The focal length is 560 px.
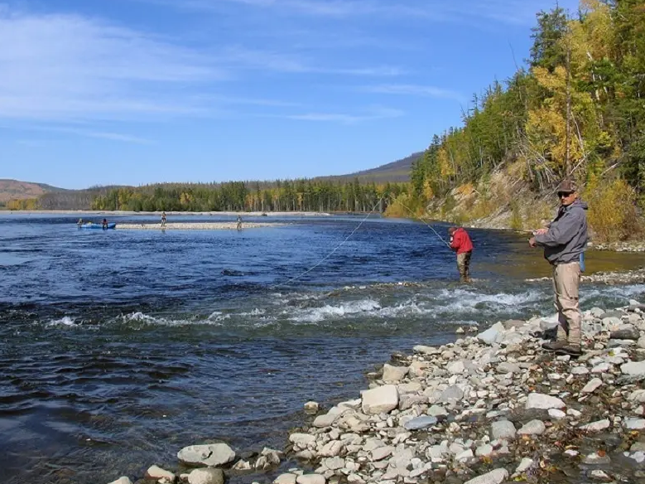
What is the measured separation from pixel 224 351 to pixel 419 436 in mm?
6144

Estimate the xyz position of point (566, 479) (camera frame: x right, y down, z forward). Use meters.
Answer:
(2.17, 2.11, 4.95)

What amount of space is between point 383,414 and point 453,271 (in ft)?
60.5

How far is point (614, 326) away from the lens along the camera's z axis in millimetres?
9848

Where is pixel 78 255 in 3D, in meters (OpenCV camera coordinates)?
(-15.78, 0.89, 35.97)

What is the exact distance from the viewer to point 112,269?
1082 inches

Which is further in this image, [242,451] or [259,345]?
[259,345]

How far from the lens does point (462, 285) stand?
2012 centimetres

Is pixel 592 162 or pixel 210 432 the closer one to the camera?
pixel 210 432

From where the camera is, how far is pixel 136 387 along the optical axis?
9.42 metres

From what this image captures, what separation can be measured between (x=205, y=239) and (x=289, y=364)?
4780 cm

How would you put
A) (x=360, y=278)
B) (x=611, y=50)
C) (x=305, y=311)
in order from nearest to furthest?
(x=305, y=311)
(x=360, y=278)
(x=611, y=50)

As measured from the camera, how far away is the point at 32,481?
6.22m

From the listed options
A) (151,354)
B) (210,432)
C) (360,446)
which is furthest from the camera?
(151,354)

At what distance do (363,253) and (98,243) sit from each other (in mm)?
26118

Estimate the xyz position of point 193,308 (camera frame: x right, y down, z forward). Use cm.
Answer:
(-384, 198, 1657)

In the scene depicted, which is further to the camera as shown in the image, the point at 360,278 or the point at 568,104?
the point at 568,104

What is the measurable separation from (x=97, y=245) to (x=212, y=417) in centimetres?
4156

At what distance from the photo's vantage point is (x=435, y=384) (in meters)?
8.29

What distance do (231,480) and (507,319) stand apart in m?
10.1

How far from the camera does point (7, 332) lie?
13376mm

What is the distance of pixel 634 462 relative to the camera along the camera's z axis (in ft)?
16.6

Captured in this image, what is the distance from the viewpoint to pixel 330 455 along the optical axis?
6310 millimetres
